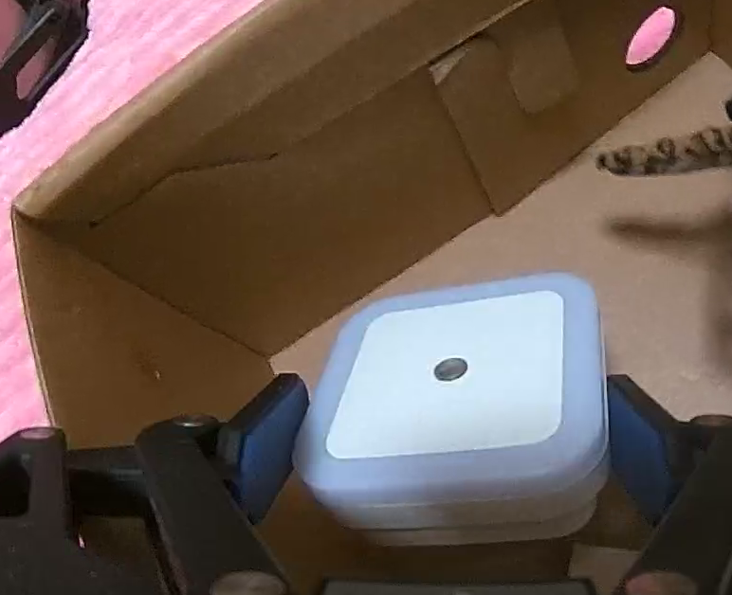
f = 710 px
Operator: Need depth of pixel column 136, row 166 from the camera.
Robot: Pixel column 136, row 166 lies at roughly 15.2 centimetres from the camera.
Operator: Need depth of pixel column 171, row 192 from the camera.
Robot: Pixel column 171, row 192 lies at roughly 16.4 centimetres from the camera.
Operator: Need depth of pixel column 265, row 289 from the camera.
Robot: Pixel column 265, row 289 lies at roughly 21.7 centimetres from the camera.
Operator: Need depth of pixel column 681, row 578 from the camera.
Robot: Pixel column 681, row 578 lies at roughly 6.4 centimetres from the camera.
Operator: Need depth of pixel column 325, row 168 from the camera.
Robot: Pixel column 325, row 168 lies at roughly 18.1 centimetres from the camera.
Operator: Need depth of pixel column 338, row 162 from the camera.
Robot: Pixel column 338, row 162 lies at roughly 18.1 centimetres from the camera.
